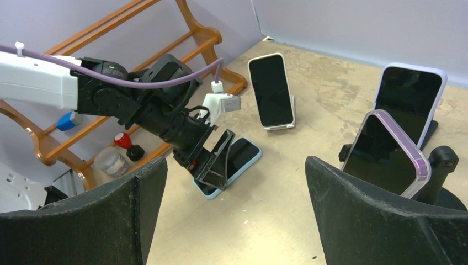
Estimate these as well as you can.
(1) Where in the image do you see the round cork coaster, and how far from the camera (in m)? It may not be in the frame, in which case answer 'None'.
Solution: None
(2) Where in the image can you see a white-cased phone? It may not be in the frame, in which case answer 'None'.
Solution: (270, 91)
